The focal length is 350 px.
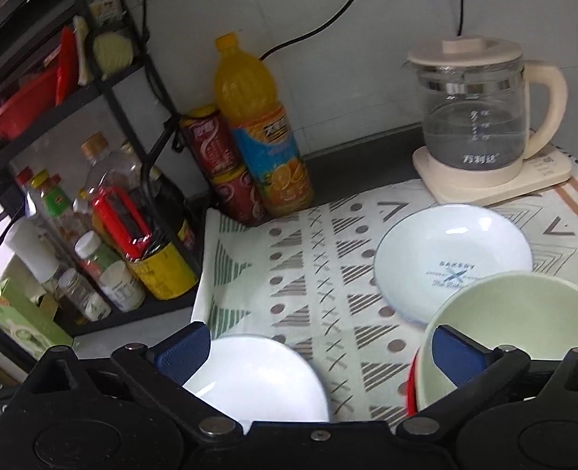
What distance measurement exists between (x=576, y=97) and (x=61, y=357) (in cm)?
81.5

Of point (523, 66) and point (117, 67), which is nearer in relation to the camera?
point (523, 66)

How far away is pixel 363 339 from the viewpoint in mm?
322

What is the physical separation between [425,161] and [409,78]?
13.8 centimetres

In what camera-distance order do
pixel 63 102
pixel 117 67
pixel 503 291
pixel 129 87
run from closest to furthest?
1. pixel 503 291
2. pixel 63 102
3. pixel 117 67
4. pixel 129 87

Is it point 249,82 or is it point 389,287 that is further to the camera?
point 249,82

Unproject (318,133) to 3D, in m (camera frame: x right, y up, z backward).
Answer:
(0.046, 0.160, -0.531)

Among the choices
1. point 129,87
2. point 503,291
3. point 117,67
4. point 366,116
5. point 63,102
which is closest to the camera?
point 503,291

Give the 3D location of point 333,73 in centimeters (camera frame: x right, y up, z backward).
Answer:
(6.1, 23.8, -46.9)

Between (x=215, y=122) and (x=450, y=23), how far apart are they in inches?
15.08

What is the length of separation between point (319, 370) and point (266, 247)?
21.1 cm

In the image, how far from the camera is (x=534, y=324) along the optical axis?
20.5 centimetres

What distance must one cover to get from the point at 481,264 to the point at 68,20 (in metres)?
0.523

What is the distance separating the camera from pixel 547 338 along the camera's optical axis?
201 mm

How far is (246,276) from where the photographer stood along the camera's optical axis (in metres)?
0.450

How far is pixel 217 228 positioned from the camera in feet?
1.519

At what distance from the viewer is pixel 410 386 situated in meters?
0.200

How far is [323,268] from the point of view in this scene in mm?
413

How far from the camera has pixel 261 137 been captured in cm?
43.1

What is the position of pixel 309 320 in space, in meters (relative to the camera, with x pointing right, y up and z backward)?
(0.021, -0.091, -0.363)

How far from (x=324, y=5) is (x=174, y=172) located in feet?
1.098

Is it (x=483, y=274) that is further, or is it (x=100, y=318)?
(x=100, y=318)

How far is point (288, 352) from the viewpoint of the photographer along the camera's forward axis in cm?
29.3
